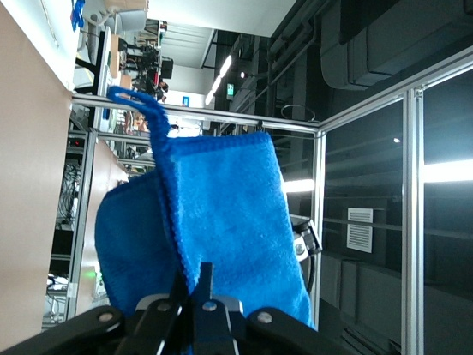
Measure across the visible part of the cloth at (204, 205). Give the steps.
Real size ≈ 10.1 cm
Edges: (103, 199), (287, 211)
Size in pixels = √((287 - 103)² + (211 - 199)²) = 184 px
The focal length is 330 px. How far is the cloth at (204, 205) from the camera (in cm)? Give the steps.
Depth = focal length · real size / size in pixels = 330 · 10.1 / 184 = 18.1 cm
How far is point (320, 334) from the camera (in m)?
0.101
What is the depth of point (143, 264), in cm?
15.9
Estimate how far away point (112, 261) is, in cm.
16.2
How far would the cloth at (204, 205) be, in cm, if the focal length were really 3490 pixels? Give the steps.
Depth = focal length · real size / size in pixels = 3490 · 10.1 / 184 = 191.6 cm
